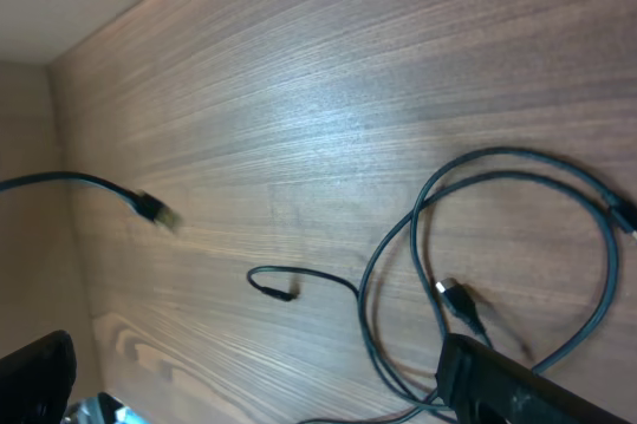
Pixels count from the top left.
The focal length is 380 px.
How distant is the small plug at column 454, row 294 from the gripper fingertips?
11.3 in.
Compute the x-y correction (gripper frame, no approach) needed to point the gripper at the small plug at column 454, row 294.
Right 6.4 in, down 5.1 in.
